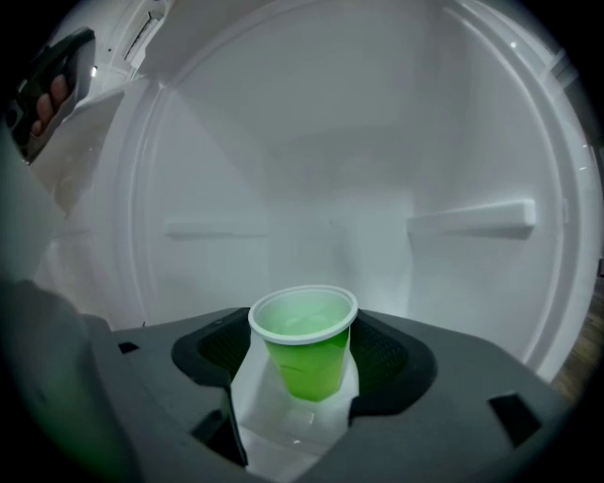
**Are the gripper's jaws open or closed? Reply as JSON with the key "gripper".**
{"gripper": "open"}

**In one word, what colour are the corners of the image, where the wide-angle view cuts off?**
Black

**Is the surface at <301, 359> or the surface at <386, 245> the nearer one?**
The surface at <301, 359>

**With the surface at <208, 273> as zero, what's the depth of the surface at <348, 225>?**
Approximately 47 millimeters

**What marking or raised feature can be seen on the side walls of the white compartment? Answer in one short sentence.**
The side walls have raised horizontal ledges.

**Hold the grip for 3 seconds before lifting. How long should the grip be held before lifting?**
3 seconds

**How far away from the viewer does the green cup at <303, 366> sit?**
Approximately 65 millimeters

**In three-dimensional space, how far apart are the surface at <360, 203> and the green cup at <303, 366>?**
Approximately 175 millimeters

